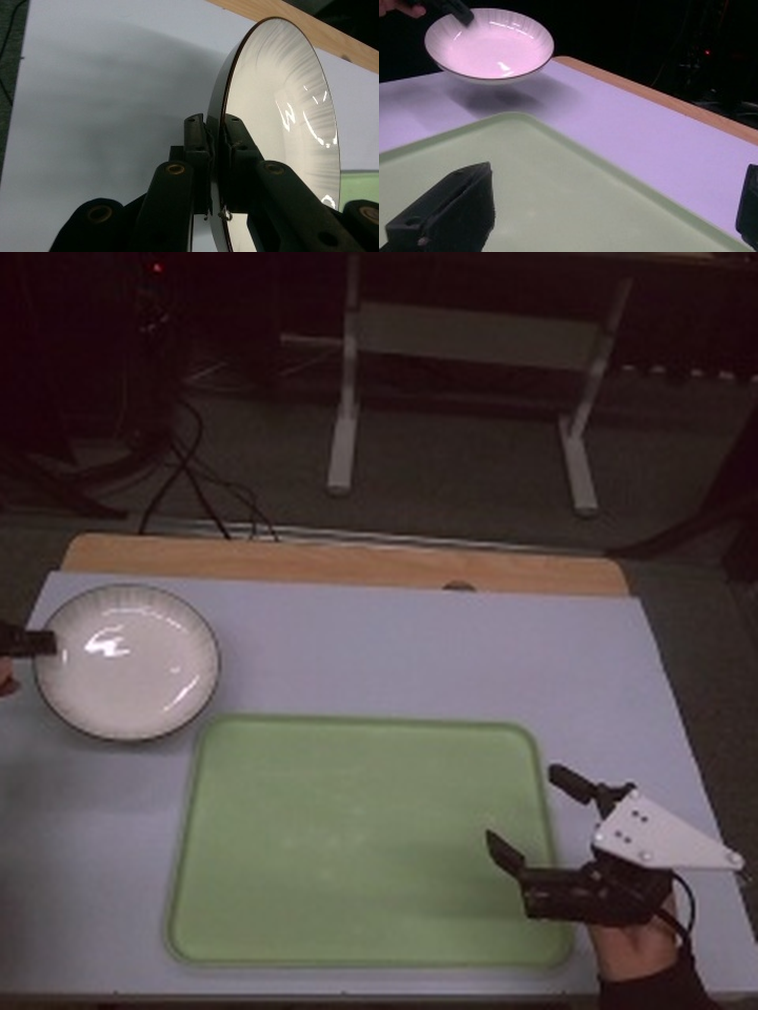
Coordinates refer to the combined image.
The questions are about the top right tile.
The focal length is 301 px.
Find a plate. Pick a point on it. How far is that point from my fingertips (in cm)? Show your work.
Where the fingertips would meet: at (608, 182), depth ≈ 11.2 cm
Plate: at (489, 44), depth ≈ 47.7 cm
Forward = object depth − fingertip depth = 47.7 − 11.2 = 36.5 cm
Right of the fingertips ≈ -16.1 cm
Down from the fingertips ≈ -19.9 cm
Straight-line distance = √(forward² + right² + down²) = √(36.5² + (-16.1)² + (-19.9)²) = 44.6 cm
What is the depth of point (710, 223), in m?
0.282
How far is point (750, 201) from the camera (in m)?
0.086
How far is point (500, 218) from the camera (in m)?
0.283
